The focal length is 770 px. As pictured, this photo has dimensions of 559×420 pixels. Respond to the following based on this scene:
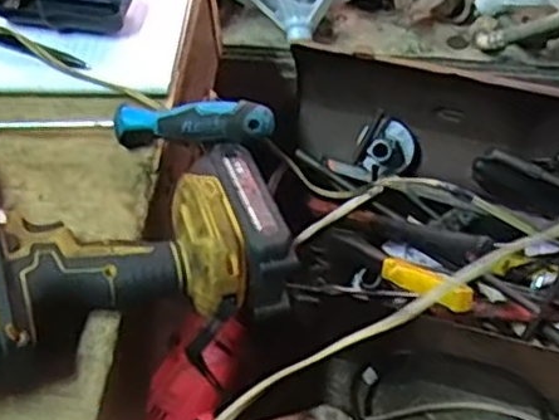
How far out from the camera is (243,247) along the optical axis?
48.1cm

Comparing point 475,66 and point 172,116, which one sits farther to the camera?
point 475,66

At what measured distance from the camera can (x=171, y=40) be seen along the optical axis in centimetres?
62.2

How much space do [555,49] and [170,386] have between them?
52.9 cm

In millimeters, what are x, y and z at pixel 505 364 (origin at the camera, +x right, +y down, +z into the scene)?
(213, 145, 724)

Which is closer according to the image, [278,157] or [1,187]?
[1,187]

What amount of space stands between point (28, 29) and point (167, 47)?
0.112 metres

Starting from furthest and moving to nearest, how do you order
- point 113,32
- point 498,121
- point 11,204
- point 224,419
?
point 498,121, point 113,32, point 11,204, point 224,419

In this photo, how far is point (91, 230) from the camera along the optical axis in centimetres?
53.4

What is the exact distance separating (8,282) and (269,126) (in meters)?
0.199

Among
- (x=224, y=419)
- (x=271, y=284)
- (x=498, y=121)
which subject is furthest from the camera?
(x=498, y=121)

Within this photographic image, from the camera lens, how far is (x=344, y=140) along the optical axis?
82.8cm

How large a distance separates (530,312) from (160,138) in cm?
37.9

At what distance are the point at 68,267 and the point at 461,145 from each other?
1.551 feet

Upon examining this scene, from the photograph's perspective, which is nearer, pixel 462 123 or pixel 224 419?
pixel 224 419

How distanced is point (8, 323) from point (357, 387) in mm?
445

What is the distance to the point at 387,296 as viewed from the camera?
734 mm

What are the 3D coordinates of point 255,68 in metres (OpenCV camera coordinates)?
(-0.025, -0.149, 0.810)

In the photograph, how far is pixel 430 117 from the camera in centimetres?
79.9

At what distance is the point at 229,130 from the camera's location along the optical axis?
0.540 meters

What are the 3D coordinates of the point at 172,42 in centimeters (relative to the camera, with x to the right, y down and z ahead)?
(-8.5, -13.5, 62.1)

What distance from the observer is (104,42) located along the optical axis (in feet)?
2.040

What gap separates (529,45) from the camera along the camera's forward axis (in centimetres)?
82.7
